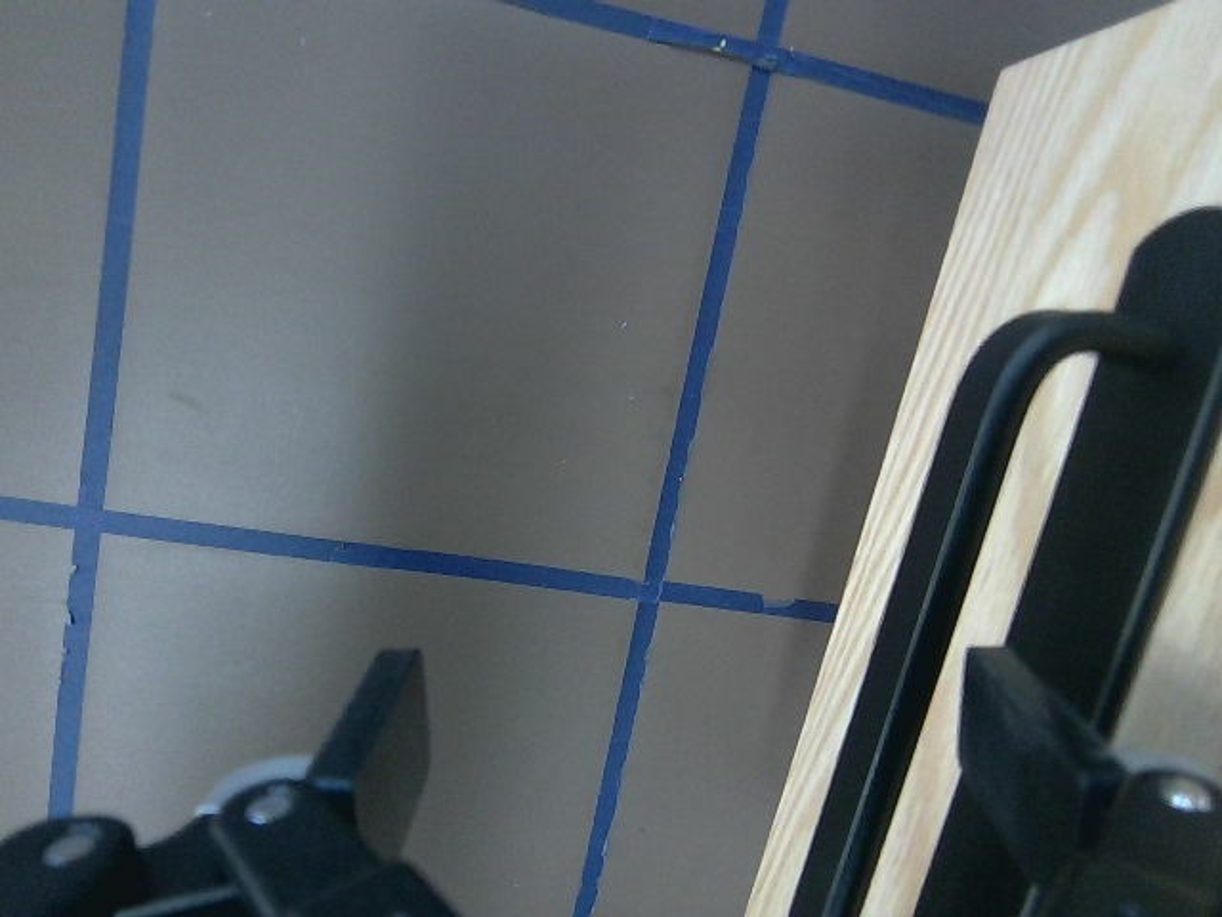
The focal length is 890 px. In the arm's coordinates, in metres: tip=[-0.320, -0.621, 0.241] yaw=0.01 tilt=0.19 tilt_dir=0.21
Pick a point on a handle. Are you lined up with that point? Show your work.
Handle: pixel (972, 503)
Going straight down, the gripper lands at: (561, 455)
Offset right in the image ≈ 0.039 m
Offset up in the image ≈ 0.034 m (measured parallel to the ground, though from here the point appears below the landing spot)
Image right, in the arm's axes = (cos(yaw), sin(yaw)) = (cos(0.01), sin(0.01)) = (1.000, 0.010)
Image up, in the arm's axes = (-sin(yaw), cos(yaw)) = (-0.010, 1.000)
Move = offset right × image right + offset up × image up = 0.039 × (1.000, 0.010) + 0.034 × (-0.010, 1.000) = (0.039, 0.034) m
New position = tip + move = (-0.320, -0.621) + (0.039, 0.034) = (-0.281, -0.587) m
Distance to move = √(0.039² + 0.034²) = 0.052 m
Lined up (within 0.02 m)? 0.052 ≥ 0.02, so no
